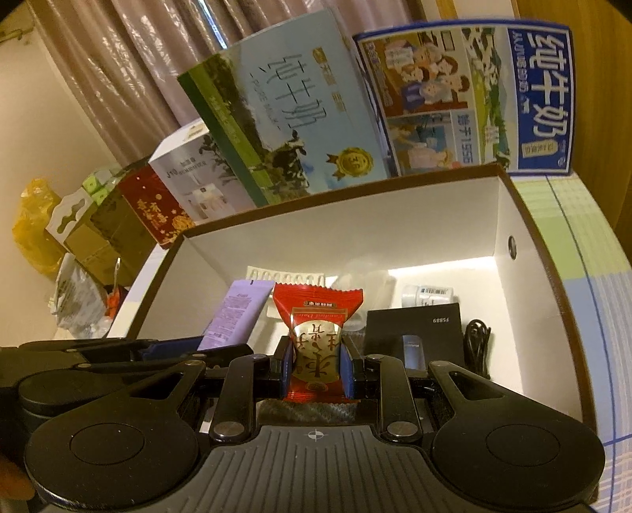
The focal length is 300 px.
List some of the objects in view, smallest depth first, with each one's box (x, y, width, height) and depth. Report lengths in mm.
1. purple tube: [198, 279, 77, 71], 194 mm
2. black box: [363, 303, 102, 67], 214 mm
3. black coiled cable: [463, 319, 28, 60], 218 mm
4. white open box: [130, 165, 464, 260], 256 mm
5. white bottle: [401, 284, 53, 23], 259 mm
6. white blister pack: [246, 266, 79, 54], 303 mm
7. white product box: [149, 119, 106, 105], 383 mm
8. red box: [117, 157, 78, 91], 477 mm

